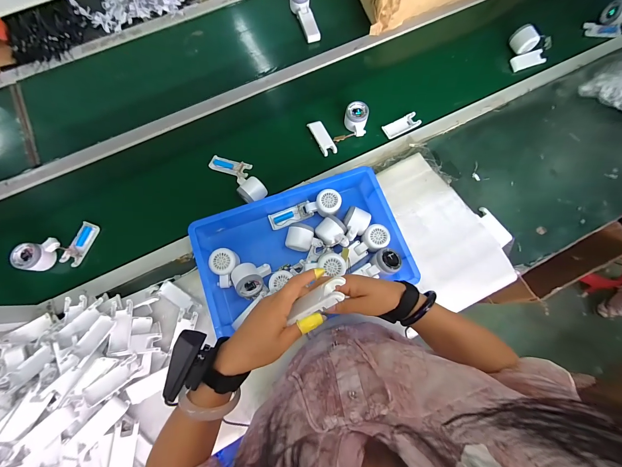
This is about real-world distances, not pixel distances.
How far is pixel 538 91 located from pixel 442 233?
1.634 feet

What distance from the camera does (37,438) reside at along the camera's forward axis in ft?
1.607

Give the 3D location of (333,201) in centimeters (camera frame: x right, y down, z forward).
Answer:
(5.2, -7.2, 60.6)

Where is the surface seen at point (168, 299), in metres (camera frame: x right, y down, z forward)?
(-0.321, 0.149, 0.597)

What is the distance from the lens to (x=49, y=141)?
0.706 meters

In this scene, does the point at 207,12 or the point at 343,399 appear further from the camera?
the point at 207,12

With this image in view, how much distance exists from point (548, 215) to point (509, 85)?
38.8 centimetres

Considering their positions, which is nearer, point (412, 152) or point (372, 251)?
point (372, 251)

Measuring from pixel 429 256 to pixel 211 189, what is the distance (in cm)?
63.0

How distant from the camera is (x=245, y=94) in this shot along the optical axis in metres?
0.770

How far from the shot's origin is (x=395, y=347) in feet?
1.105

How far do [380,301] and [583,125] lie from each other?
91.2cm

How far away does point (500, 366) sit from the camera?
0.351 meters

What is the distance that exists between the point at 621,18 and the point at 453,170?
69.9 cm

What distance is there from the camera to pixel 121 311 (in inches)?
22.13

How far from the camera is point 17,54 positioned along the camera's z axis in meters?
0.756

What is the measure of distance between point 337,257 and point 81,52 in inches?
37.53

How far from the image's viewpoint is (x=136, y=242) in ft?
2.280

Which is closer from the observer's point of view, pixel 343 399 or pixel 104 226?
pixel 343 399

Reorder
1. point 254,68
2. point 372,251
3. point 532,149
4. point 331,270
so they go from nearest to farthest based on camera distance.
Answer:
point 331,270 → point 372,251 → point 532,149 → point 254,68

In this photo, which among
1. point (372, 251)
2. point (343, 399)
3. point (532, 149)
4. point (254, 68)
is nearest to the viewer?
point (343, 399)

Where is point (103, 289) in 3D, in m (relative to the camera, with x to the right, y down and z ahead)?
(-0.483, 0.131, 0.616)

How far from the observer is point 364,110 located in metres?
0.687
